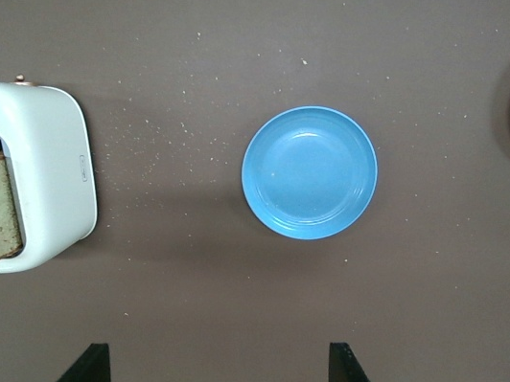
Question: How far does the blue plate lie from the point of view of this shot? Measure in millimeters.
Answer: About 561 millimetres.

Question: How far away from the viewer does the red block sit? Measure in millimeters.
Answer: Can't see any red block.

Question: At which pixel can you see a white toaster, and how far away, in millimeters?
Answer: (x=45, y=183), 432 millimetres

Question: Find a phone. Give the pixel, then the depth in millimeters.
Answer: Phone not visible.

